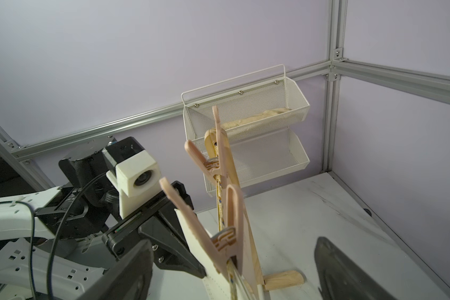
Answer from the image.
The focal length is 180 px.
the pink clothespin at (227, 233) offset from the fingertips along pointing direction (centimetres) = 1.0
